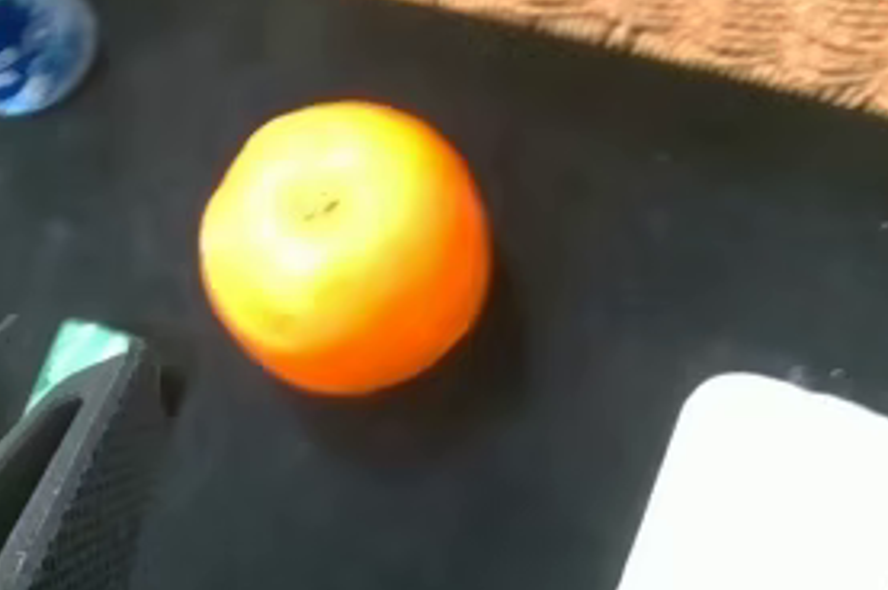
The width across the orange works out to 7.3 cm.
From the viewpoint of this photo, the orange is 25.0 cm away.
